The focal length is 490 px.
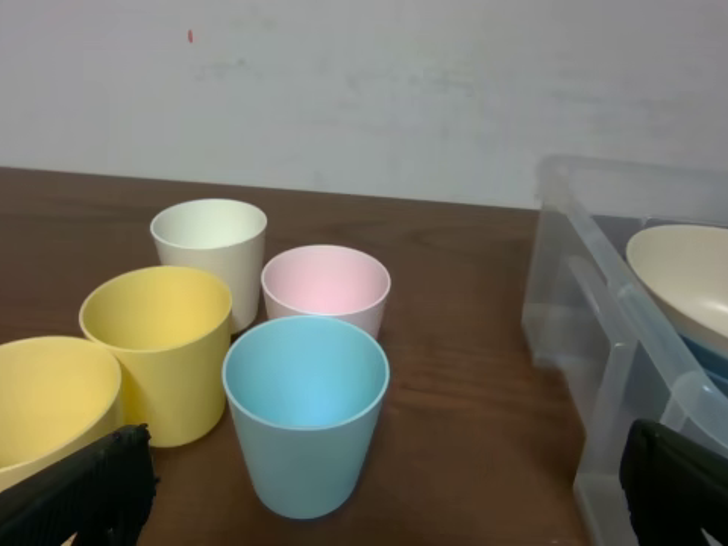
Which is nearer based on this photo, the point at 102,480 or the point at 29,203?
the point at 102,480

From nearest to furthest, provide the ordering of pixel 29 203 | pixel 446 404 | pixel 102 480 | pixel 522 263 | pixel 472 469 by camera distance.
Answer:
pixel 102 480
pixel 472 469
pixel 446 404
pixel 522 263
pixel 29 203

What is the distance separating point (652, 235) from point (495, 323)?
0.14 meters

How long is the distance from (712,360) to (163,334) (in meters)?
0.33

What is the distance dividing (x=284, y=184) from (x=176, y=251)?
31.3 cm

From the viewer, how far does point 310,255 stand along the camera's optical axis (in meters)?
0.33

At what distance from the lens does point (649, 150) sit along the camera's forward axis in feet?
1.85

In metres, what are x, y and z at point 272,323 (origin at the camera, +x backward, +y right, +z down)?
(-0.255, -0.047, 0.026)

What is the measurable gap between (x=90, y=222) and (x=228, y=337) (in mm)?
326

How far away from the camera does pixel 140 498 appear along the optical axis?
0.315 ft

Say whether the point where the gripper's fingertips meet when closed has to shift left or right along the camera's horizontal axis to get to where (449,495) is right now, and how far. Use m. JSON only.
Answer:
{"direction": "right", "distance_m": 0.046}

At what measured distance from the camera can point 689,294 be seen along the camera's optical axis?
37.4 centimetres

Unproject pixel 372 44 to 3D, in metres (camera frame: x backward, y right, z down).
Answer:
(-0.524, 0.009, -0.243)

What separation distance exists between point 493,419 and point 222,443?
0.17 m

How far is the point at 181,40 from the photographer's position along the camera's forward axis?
53.4cm

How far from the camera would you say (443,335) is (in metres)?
0.39

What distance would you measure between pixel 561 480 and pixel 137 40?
1.896ft

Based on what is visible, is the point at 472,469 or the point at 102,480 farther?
the point at 472,469

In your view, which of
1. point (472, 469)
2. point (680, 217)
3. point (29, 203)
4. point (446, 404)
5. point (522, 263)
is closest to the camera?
point (472, 469)

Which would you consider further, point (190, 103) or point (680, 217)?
point (190, 103)

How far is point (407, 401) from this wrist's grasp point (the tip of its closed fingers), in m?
0.24

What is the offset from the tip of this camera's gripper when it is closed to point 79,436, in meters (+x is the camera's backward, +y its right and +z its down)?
(-0.095, -0.111, 0.029)

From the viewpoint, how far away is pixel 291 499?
24.0 centimetres

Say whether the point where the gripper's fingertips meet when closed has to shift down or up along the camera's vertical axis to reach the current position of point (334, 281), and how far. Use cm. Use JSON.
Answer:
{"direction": "up", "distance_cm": 2.8}

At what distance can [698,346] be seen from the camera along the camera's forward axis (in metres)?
0.28

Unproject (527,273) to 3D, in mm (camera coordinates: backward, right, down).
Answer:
(-481, 161, 1)

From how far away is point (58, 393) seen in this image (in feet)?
0.79
